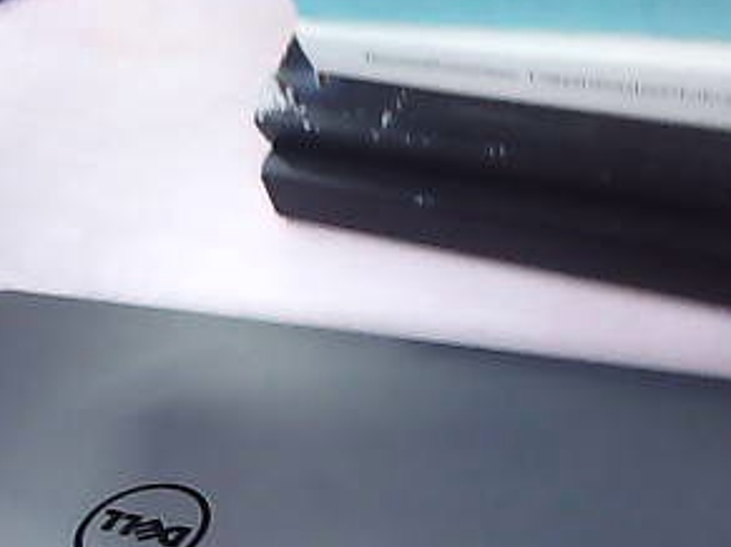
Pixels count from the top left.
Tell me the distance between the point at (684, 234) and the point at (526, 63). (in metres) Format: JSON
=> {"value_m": 0.074}
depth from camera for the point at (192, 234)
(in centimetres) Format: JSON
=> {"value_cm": 48.0}
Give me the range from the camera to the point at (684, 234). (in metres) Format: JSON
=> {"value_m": 0.370}
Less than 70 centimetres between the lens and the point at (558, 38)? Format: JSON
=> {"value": true}
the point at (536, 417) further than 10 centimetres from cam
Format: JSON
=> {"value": true}
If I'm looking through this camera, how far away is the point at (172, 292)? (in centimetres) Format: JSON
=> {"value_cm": 46.6}
